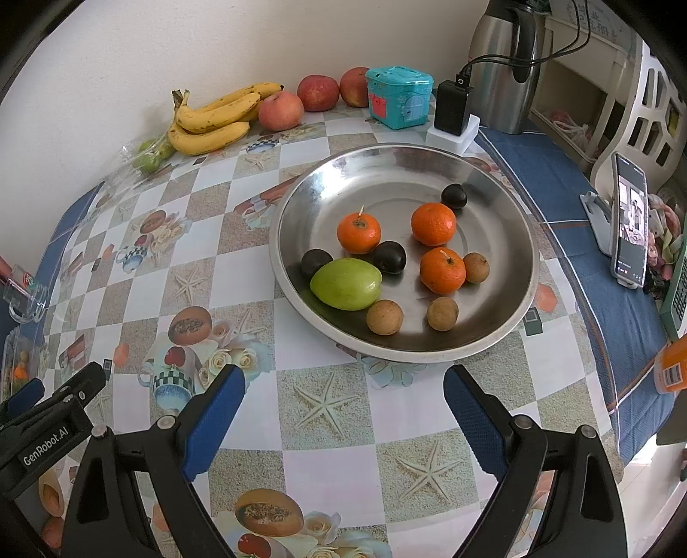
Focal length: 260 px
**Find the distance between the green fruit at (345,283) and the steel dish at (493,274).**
About 132 millimeters, straight-line.

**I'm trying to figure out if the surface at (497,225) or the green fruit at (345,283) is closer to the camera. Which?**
The nearer one is the green fruit at (345,283).

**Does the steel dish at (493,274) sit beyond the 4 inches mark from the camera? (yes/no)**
Yes

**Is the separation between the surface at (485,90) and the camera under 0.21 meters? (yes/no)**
No

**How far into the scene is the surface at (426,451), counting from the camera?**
Approximately 151 millimeters.

